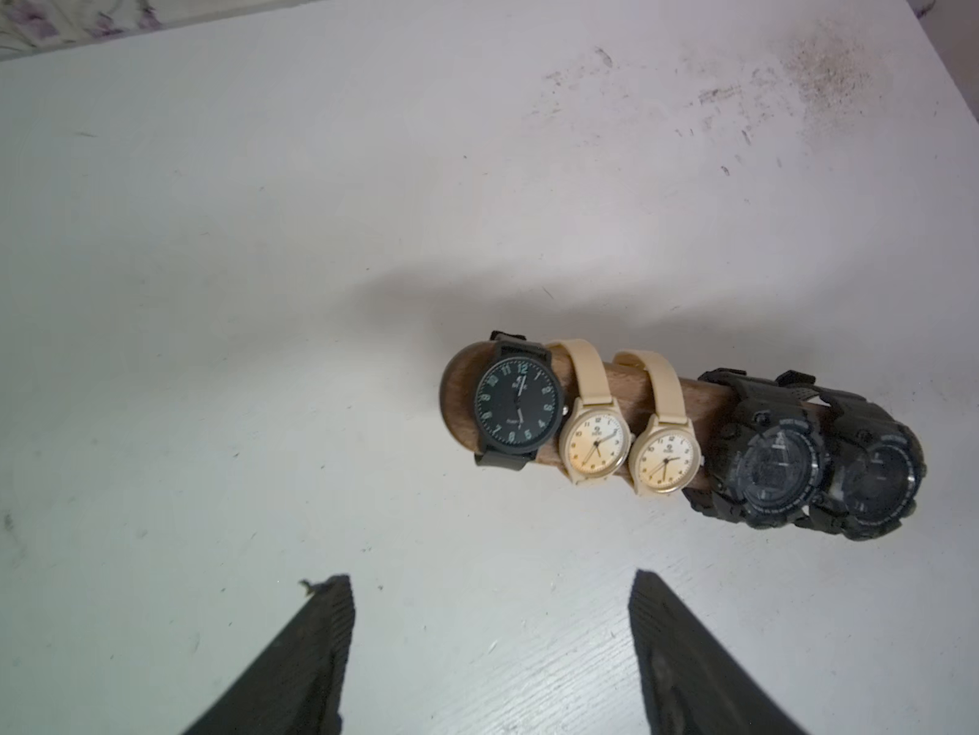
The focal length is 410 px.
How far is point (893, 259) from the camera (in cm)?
34.9
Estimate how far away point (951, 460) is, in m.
0.323
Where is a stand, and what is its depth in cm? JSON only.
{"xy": [625, 387], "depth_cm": 19.1}
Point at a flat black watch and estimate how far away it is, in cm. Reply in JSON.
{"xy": [517, 407], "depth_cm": 17.7}
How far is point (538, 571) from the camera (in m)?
0.254
